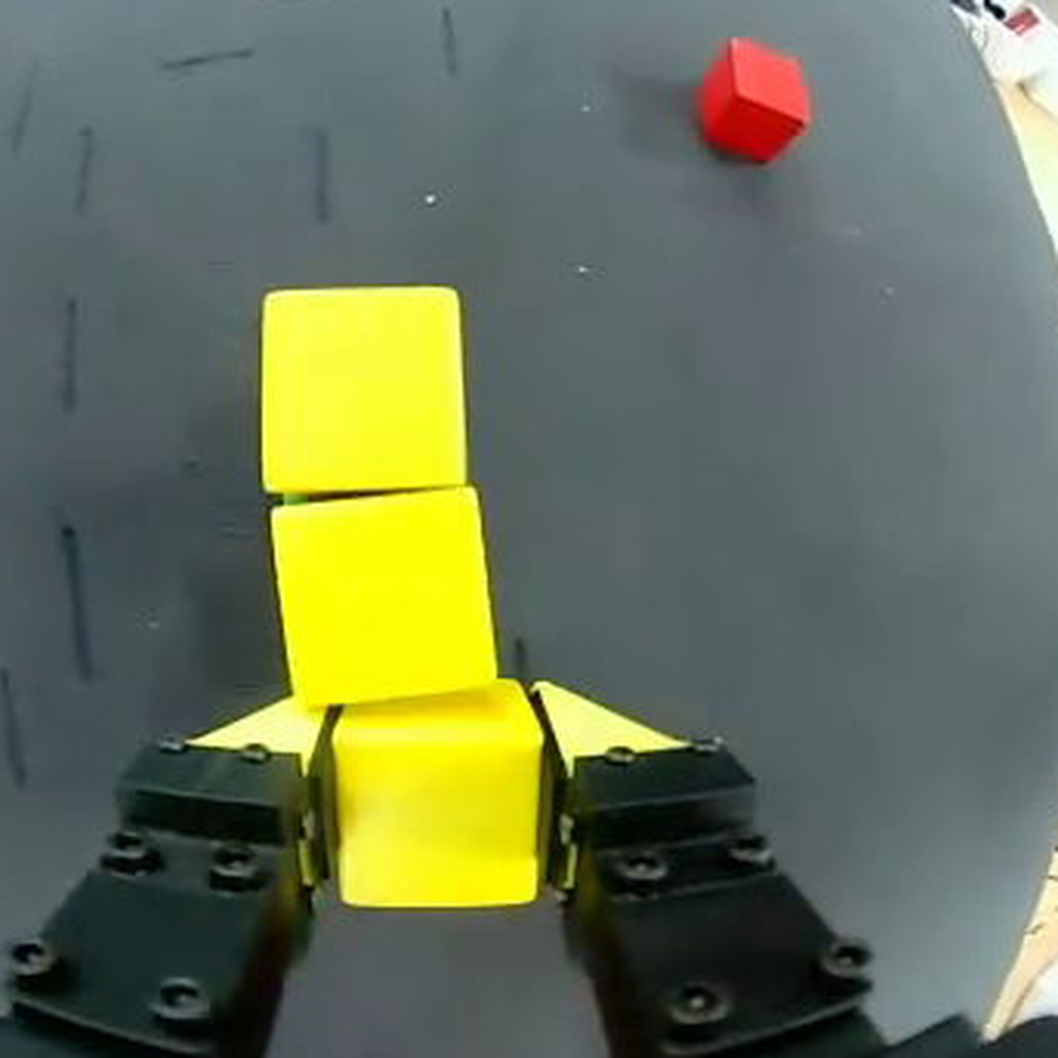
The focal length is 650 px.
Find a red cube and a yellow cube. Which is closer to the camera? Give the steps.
Red cube: pixel (754, 100), depth: about 17.6 cm
Yellow cube: pixel (362, 362), depth: about 9.6 cm
Comparison: 9.6 < 17.6
Closer to the camera: yellow cube
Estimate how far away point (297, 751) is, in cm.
7.9
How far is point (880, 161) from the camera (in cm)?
21.5
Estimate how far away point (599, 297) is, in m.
0.20
